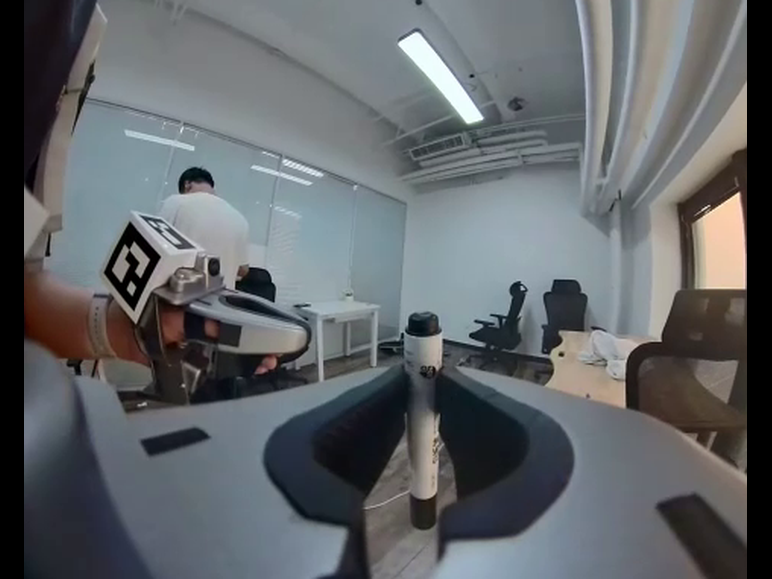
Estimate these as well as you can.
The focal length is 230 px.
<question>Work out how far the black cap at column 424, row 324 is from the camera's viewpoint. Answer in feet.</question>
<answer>Roughly 0.4 feet from the viewpoint.</answer>
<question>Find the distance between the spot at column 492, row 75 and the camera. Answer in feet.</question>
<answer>5.0 feet, roughly.</answer>
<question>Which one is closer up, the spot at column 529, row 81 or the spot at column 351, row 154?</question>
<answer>It looks like the spot at column 529, row 81 is nearer.</answer>
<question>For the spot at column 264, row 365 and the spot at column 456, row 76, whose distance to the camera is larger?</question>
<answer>I'd go with the spot at column 456, row 76.</answer>
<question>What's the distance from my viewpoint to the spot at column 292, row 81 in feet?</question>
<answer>6.5 feet, roughly.</answer>
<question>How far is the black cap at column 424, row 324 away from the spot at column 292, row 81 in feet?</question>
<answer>That's roughly 10.6 feet.</answer>
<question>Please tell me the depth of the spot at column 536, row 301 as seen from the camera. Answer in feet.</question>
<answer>About 8.2 feet.</answer>
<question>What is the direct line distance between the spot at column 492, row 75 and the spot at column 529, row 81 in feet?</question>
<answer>Somewhere around 1.3 feet.</answer>
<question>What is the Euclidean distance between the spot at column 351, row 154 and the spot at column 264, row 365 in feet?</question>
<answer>That's roughly 10.3 feet.</answer>
